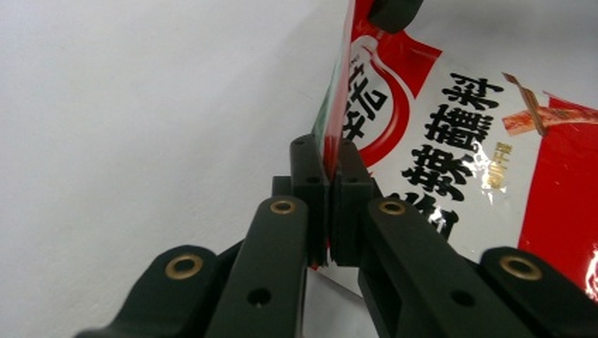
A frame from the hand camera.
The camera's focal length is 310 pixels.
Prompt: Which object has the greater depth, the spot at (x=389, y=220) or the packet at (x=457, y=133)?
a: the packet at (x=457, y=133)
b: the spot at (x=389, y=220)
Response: a

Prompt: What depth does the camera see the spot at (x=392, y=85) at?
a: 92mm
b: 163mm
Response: b

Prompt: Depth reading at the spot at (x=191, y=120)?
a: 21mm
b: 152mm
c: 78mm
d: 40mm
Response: b

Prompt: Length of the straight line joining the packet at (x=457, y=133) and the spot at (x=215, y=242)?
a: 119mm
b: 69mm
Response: a

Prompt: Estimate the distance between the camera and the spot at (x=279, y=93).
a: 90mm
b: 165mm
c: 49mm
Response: b

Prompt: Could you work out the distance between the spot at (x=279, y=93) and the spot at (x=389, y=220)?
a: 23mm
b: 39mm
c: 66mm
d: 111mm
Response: d

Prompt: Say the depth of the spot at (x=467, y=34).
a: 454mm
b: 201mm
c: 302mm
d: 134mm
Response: b

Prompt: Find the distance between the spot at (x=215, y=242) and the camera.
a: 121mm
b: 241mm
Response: a

